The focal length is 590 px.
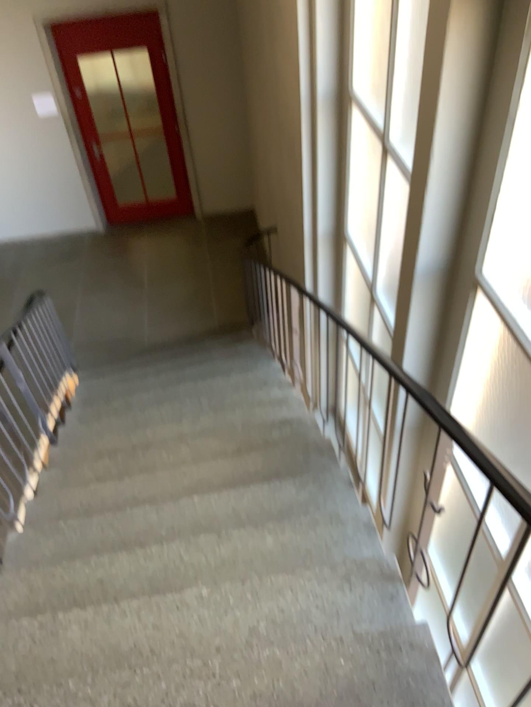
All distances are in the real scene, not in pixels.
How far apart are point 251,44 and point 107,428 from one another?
9.88ft

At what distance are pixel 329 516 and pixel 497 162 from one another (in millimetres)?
1605

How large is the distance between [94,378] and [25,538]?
7.67 feet

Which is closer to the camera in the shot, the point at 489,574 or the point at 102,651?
the point at 102,651

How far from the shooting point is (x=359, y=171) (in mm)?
3453

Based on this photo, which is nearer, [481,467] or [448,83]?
[481,467]

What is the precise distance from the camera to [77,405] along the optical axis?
4.41m

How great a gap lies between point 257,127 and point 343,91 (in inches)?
72.3

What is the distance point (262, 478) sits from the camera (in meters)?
3.00

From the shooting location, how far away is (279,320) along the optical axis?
4.25 metres

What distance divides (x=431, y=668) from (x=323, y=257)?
2.63m

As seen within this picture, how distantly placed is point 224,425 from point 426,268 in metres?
1.93

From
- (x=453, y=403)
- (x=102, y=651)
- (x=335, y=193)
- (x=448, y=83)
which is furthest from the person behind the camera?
(x=335, y=193)

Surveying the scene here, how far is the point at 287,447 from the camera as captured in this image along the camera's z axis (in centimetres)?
327

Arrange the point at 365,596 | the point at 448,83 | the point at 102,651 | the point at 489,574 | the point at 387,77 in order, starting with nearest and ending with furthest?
the point at 448,83
the point at 102,651
the point at 365,596
the point at 489,574
the point at 387,77

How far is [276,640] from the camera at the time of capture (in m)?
1.91

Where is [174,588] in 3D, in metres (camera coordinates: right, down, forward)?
(-0.34, 0.92, 2.24)

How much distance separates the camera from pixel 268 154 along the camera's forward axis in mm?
4832

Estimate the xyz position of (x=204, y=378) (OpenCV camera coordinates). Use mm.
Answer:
(-465, 253, 4625)

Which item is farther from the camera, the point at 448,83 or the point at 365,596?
the point at 365,596

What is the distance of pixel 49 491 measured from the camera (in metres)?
3.09

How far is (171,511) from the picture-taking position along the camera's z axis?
9.18ft

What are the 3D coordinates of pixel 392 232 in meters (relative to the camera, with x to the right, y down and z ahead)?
(0.54, -0.48, 2.49)
